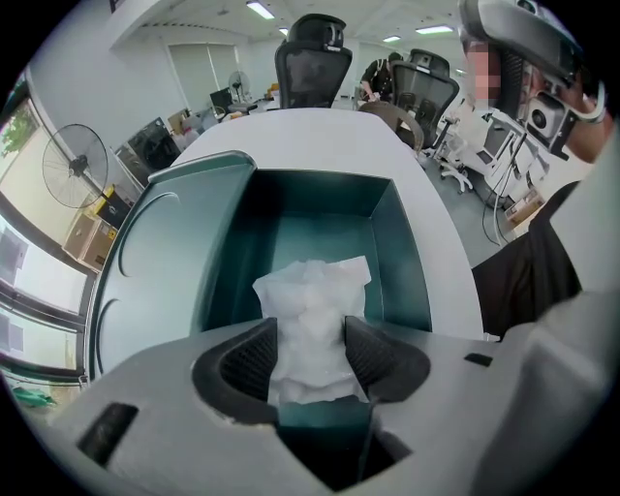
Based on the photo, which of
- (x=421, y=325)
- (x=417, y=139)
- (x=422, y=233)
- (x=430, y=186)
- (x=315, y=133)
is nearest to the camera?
(x=421, y=325)

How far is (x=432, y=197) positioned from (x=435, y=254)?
108mm

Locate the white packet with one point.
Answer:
(313,296)

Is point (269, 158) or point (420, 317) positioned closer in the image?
point (420, 317)

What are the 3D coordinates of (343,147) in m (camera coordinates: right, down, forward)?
(0.063, -0.192, 0.248)

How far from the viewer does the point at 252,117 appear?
38.3 cm

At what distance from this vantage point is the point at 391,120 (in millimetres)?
881

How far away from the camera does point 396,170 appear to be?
0.216 metres

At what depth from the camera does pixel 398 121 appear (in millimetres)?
878

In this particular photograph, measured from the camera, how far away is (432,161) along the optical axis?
117.0 centimetres

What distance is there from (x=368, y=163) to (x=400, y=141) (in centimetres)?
16.4

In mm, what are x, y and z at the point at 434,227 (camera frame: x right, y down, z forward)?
(166, -26, 161)

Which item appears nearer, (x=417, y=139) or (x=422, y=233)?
(x=422, y=233)

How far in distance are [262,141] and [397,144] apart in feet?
0.999

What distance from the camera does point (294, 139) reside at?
26.9 centimetres

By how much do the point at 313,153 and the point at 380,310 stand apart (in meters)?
0.263

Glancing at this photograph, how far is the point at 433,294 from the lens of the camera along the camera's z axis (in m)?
0.124

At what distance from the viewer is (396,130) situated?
954 mm
